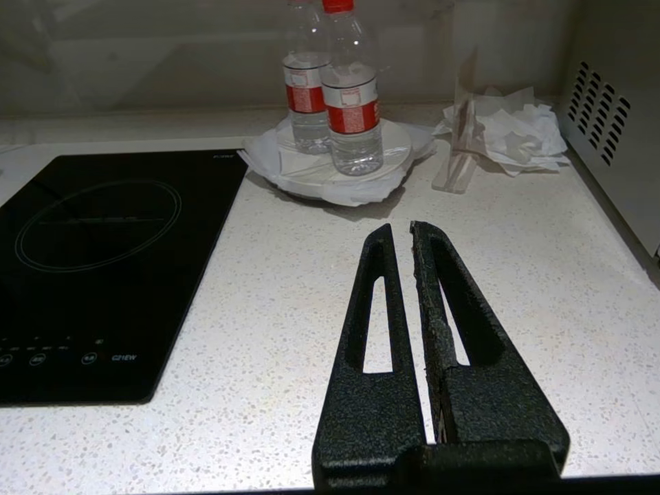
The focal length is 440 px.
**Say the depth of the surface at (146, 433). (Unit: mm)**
361 millimetres.

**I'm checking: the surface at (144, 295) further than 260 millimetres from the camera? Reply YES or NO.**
YES.

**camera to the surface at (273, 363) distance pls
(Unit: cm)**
39.9 centimetres.

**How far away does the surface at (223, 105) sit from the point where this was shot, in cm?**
74.1 centimetres.

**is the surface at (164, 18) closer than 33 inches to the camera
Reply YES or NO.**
YES.

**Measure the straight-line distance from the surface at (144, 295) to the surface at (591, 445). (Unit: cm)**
43.0 centimetres.

